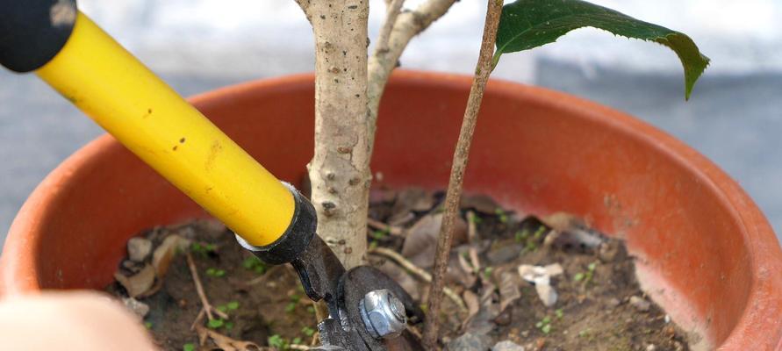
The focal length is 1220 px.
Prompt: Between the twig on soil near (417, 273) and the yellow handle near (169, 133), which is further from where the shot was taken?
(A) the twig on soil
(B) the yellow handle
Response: (A) the twig on soil

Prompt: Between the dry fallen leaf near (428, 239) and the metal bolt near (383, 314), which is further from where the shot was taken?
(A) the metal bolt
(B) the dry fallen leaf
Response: (B) the dry fallen leaf

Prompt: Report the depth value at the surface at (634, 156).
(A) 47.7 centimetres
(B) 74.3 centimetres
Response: (A) 47.7 centimetres

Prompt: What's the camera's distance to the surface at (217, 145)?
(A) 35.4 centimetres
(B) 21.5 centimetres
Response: (A) 35.4 centimetres

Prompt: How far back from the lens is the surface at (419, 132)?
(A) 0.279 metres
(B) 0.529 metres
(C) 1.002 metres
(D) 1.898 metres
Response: (B) 0.529 metres

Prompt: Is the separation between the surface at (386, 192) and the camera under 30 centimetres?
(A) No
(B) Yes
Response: (A) No

